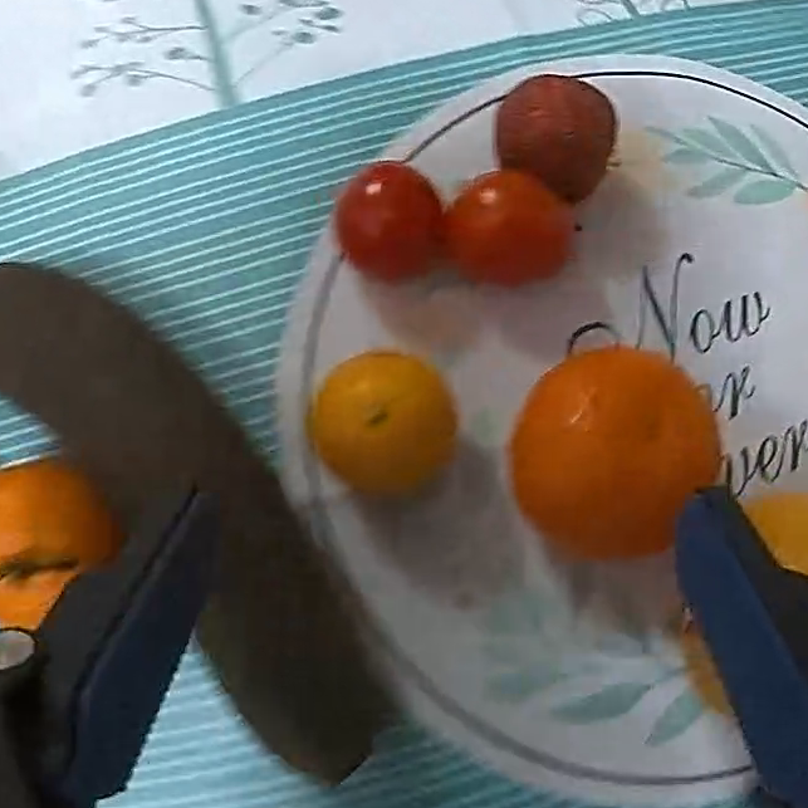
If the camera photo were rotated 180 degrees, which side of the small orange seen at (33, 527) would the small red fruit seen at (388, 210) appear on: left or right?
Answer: left
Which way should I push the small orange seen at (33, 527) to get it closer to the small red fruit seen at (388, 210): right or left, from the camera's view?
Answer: right
